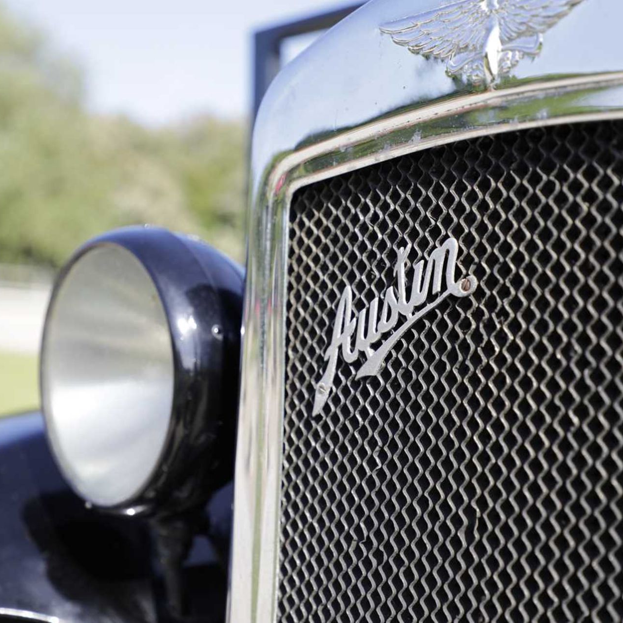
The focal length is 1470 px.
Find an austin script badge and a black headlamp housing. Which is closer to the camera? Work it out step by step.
Austin script badge: pixel (391, 314), depth ≈ 90.3 cm
Black headlamp housing: pixel (195, 364), depth ≈ 101.9 cm
Compare the depths: 90.3 < 101.9
Closer: austin script badge
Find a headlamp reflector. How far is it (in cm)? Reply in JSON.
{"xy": [107, 375], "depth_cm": 105.9}
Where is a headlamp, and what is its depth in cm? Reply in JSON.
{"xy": [144, 370], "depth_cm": 104.4}
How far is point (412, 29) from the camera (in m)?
0.917
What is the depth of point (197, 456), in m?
1.039
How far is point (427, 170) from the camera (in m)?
0.909
